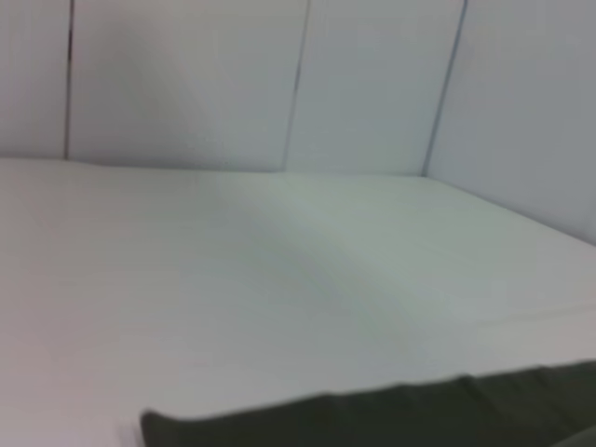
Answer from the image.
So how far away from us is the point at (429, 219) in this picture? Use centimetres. I'd estimate 94.3 centimetres.
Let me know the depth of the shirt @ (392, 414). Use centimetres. Close to 41.1 centimetres.
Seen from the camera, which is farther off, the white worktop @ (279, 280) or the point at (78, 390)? It's the white worktop @ (279, 280).
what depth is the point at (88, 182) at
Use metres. The camera is 0.812 metres from the point at (88, 182).
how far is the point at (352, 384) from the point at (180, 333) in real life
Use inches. About 5.8 inches.
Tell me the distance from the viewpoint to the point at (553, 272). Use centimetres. That's 78.7 centimetres.
